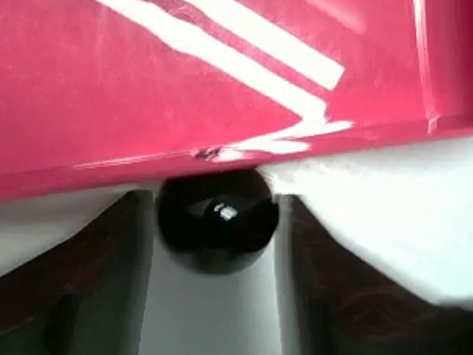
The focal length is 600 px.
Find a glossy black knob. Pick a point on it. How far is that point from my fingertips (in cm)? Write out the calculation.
Where the fingertips would meet: at (211, 206), depth ≈ 14.9 cm
Glossy black knob: at (216, 218), depth ≈ 13.5 cm
Ahead = object depth - fingertip depth = 13.5 - 14.9 = -1.4 cm
Right of the fingertips ≈ 0.2 cm
Down from the fingertips ≈ 0.1 cm
Total distance = sqrt(ahead^2 + right^2 + down^2) = sqrt((-1.4)^2 + 0.2^2 + 0.1^2) = 1.4 cm
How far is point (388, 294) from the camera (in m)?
0.083
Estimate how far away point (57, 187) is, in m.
0.155
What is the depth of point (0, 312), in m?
0.075
